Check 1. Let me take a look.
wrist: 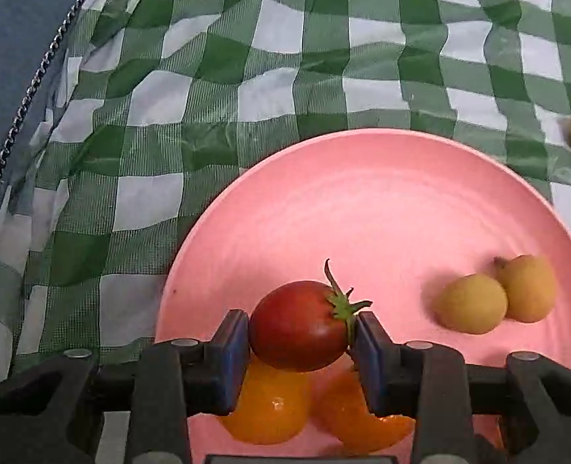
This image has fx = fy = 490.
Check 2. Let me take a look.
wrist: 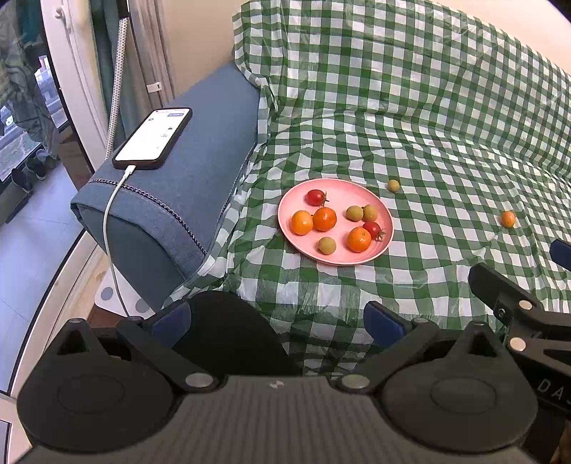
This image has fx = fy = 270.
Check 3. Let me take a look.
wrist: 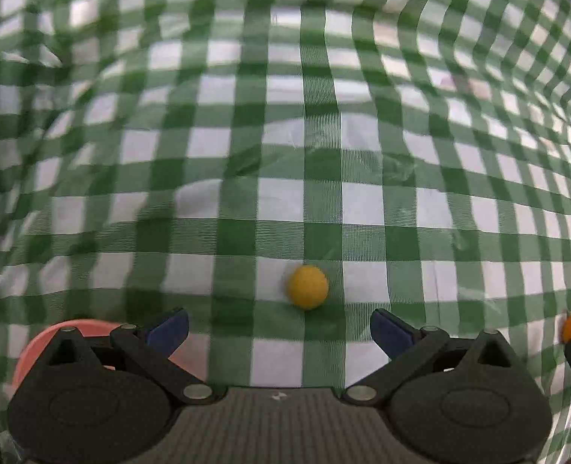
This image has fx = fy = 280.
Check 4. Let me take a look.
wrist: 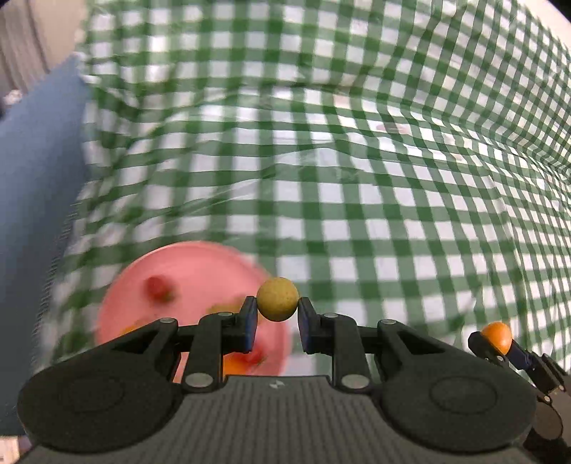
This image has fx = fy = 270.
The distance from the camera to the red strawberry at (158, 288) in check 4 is 0.26 meters.
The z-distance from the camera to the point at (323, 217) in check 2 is 0.43 meters.
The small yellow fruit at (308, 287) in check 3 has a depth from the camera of 0.17 meters.
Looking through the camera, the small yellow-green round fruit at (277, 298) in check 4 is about 0.13 meters away.
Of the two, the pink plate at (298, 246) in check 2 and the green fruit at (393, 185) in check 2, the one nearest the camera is the pink plate.
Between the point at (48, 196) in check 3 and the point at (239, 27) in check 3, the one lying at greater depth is the point at (239, 27) in check 3.
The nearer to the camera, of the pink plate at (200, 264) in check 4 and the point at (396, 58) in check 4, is the pink plate at (200, 264) in check 4.
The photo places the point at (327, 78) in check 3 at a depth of 0.24 meters.
